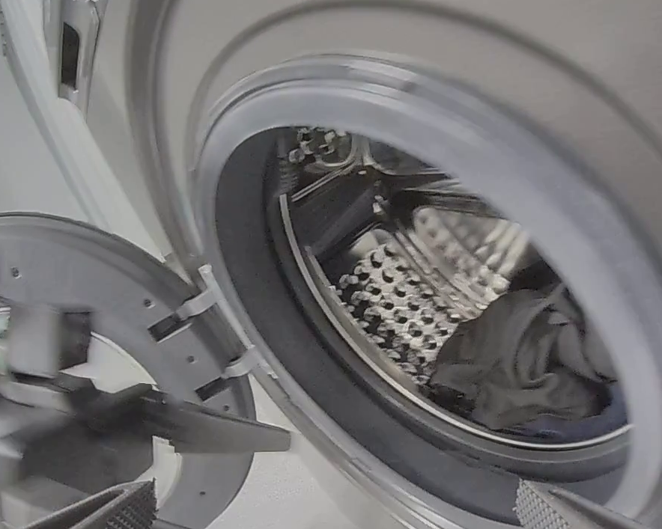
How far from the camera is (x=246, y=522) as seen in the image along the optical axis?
672 millimetres

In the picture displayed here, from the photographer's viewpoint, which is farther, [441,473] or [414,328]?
[414,328]

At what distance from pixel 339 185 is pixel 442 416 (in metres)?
0.325

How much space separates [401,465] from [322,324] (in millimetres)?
149

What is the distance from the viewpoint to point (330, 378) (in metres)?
0.359

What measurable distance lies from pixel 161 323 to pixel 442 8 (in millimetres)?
323

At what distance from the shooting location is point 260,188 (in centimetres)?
27.4

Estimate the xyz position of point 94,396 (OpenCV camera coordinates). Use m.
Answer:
(-0.108, 0.059, 0.155)

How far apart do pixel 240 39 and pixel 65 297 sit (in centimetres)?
28.2

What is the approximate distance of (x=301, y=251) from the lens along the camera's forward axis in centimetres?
36.3

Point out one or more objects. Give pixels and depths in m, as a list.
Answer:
- open door (102,284): 0.309 m

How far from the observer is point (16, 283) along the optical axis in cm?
29.1

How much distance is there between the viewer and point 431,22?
0.300 feet

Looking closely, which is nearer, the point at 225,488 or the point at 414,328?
the point at 225,488

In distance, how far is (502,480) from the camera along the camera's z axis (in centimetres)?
26.3

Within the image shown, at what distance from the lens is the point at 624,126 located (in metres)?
0.072

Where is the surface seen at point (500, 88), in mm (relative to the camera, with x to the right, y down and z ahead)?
(42, -44, 88)

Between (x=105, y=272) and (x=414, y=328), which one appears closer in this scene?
(x=105, y=272)
